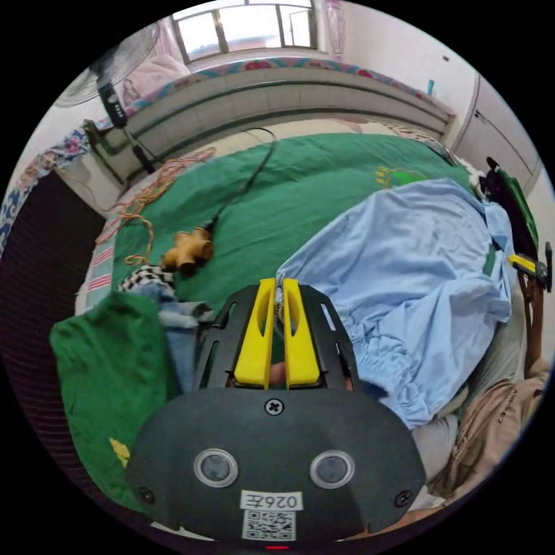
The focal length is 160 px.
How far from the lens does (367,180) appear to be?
1.210 feet

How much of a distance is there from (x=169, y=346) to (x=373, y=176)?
0.59m

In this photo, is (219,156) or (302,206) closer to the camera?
(302,206)

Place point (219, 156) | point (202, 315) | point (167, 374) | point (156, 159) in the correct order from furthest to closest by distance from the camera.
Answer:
point (156, 159) → point (219, 156) → point (202, 315) → point (167, 374)

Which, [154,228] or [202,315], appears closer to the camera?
[202,315]

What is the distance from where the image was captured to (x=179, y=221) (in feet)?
1.20

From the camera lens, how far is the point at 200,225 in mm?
358

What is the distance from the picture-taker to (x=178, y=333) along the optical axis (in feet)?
0.53

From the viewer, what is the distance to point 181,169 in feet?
1.43

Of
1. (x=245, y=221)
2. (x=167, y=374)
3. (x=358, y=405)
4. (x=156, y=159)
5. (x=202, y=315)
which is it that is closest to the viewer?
(x=358, y=405)

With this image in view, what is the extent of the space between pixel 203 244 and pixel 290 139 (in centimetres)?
47.1

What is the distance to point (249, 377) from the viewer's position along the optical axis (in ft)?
0.20

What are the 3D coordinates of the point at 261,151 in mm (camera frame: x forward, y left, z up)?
(407, 57, 403)

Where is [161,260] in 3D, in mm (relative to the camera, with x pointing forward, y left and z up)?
(308, 268, 50)

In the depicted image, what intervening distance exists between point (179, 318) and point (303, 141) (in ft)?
1.97

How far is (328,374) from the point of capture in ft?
0.20

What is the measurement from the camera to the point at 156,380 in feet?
0.35

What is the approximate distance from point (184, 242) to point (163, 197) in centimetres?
24.6

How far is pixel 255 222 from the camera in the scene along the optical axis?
0.34m

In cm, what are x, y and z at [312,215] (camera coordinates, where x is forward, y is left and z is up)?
(33.1, -7.0, 14.5)

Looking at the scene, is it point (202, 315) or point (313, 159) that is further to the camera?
point (313, 159)

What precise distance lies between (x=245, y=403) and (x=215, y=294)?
271mm

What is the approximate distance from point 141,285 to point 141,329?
0.09 meters
